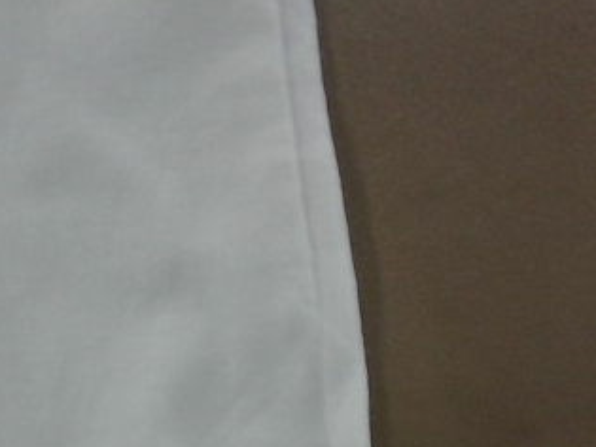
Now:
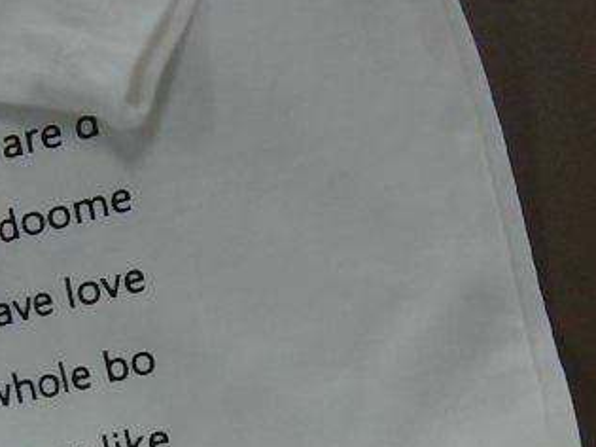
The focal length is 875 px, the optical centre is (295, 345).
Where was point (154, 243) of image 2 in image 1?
out of view
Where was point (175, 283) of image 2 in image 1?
out of view
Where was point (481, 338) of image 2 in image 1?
[211, 23]
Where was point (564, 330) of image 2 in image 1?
[338, 33]
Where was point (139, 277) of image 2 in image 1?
out of view
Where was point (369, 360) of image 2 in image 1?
[35, 37]
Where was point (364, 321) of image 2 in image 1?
out of view
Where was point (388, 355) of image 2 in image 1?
[66, 32]
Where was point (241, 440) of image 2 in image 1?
out of view
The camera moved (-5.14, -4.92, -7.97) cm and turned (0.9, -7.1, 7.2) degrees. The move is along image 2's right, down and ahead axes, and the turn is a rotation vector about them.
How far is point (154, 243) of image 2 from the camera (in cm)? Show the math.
Match in image 1: out of view, so can't triangulate
Estimated depth ≈ 24.0 cm
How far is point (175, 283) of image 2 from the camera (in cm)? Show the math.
Match in image 1: out of view, so can't triangulate
Estimated depth ≈ 23.9 cm
